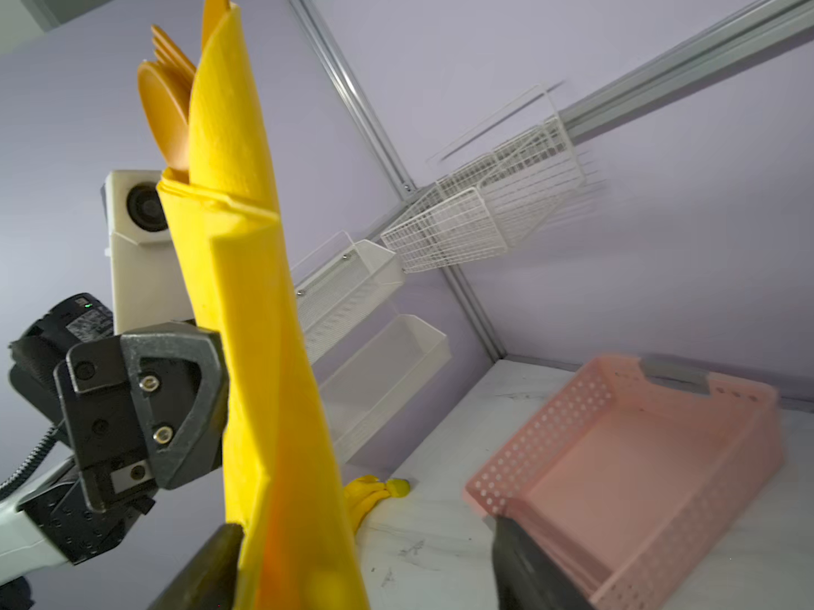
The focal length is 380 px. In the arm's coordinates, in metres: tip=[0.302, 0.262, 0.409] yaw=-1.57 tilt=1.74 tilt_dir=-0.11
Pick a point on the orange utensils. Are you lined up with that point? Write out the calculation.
Orange utensils: pixel (167, 110)
Where the gripper would land if lowered vertically: (358, 539)
Offset right in the image ≈ 0.004 m
Offset up in the image ≈ 0.059 m
Image right, in the arm's axes = (cos(yaw), sin(yaw)) = (cos(-1.57), sin(-1.57)) = (0.001, -1.000)
Image up, in the arm's axes = (-sin(yaw), cos(yaw)) = (1.000, 0.001)
Move = offset right × image right + offset up × image up = 0.004 × (0.001, -1.000) + 0.059 × (1.000, 0.001) = (0.059, -0.004) m
New position = tip + move = (0.302, 0.262) + (0.059, -0.004) = (0.361, 0.258) m
Distance to move = √(0.059² + (-0.004)²) = 0.059 m
Lined up (within 0.02 m)? 0.059 ≥ 0.02, so no
